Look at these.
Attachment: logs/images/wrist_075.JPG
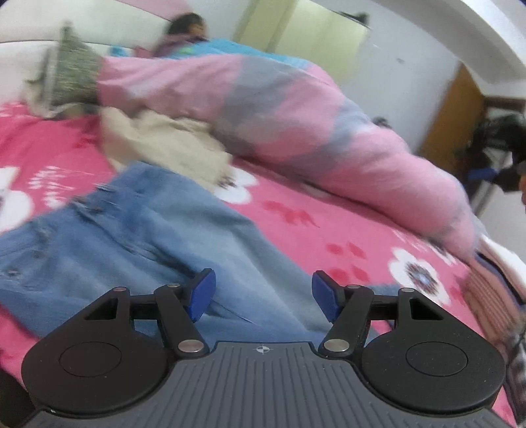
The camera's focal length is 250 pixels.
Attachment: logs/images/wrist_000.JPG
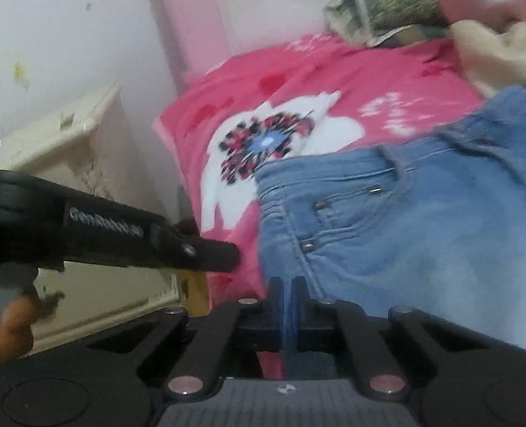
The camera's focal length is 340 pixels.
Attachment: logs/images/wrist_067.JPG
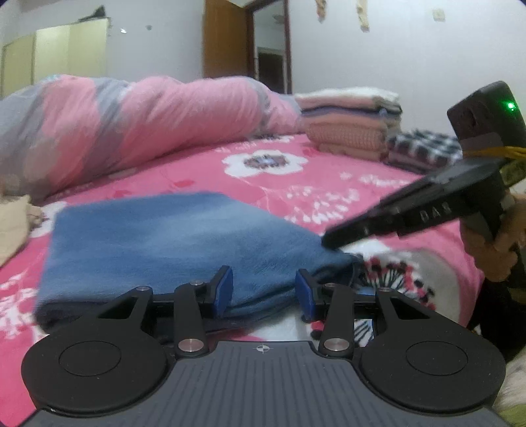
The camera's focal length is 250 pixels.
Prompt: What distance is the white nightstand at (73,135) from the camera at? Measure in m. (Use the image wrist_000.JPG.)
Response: 0.441

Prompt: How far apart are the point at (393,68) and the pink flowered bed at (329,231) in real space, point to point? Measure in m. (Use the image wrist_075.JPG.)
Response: 2.350

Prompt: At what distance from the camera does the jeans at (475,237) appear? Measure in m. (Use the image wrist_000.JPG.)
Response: 0.161

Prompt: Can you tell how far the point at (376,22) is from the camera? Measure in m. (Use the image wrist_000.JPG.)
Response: 0.569

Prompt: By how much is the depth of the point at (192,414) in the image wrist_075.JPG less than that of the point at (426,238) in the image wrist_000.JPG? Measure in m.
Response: 0.132

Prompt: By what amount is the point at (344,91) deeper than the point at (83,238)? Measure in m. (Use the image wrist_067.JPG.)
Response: 0.500

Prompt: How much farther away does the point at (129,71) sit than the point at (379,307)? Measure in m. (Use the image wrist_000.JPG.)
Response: 0.624

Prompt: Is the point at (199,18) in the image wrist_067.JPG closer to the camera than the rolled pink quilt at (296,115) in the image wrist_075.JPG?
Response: No.

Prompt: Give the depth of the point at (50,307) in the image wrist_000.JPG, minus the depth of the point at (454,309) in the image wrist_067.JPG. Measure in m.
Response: 0.421

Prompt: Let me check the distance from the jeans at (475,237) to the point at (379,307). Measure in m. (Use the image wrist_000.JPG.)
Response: 0.067

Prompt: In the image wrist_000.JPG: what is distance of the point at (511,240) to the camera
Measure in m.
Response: 0.150

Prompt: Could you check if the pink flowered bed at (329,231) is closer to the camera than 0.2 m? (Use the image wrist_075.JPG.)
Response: No.

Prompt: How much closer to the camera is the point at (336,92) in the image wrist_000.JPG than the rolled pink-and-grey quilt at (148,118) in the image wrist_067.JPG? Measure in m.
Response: 0.180

